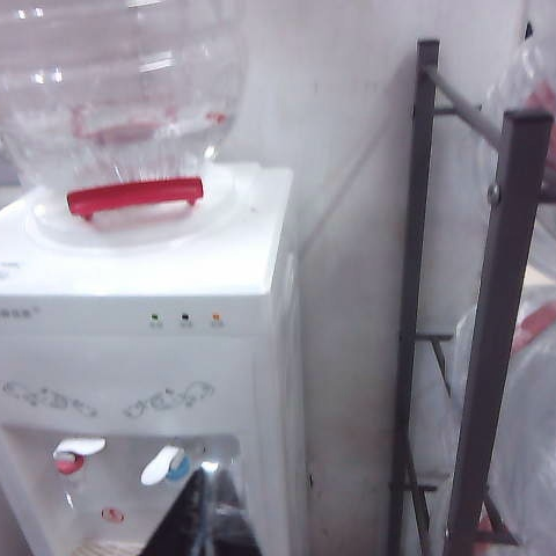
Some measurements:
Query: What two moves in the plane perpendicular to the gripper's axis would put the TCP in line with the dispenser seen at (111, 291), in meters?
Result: The gripper should go 0.107m to the left and 0.139m down.
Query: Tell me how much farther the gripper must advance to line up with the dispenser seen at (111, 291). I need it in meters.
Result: It's 0.274m.
